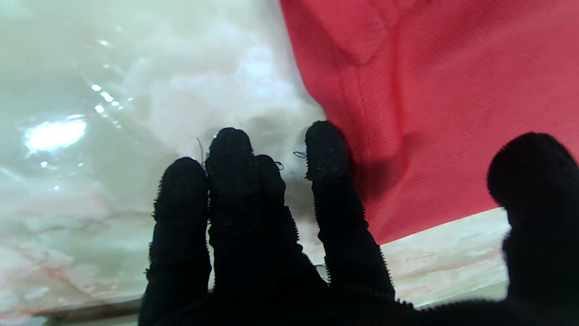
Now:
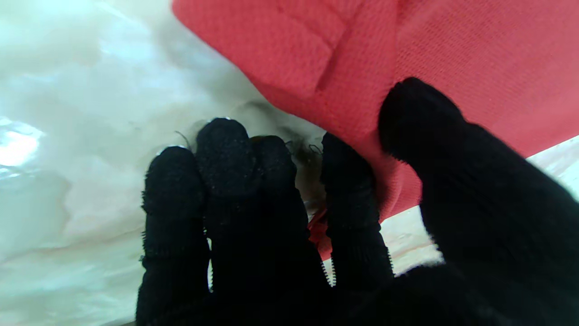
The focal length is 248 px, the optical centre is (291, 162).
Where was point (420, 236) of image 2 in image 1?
[445, 257]
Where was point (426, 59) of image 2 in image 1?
[470, 95]
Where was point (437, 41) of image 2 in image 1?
[481, 81]
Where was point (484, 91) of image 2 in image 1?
[520, 126]
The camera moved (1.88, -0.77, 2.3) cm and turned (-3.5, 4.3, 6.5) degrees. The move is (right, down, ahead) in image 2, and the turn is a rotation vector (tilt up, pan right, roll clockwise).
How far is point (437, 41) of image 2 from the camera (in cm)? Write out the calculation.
Same point in image 1: (481, 81)
Lens distortion: small
Corrected for the turn = (481, 81) rotated by (3.5, -4.3, -6.5) degrees = (446, 49)
Disparity in x = 446 - 437 = 9 px, too small to triangulate
Estimated depth ~ 10.0 cm
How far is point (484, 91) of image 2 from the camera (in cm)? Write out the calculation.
Same point in image 1: (520, 126)
Lens distortion: small
Corrected for the turn = (520, 126) rotated by (3.5, -4.3, -6.5) degrees = (484, 90)
Disparity in y = 90 - 91 = -1 px, too small to triangulate
Estimated depth ~ 13.0 cm
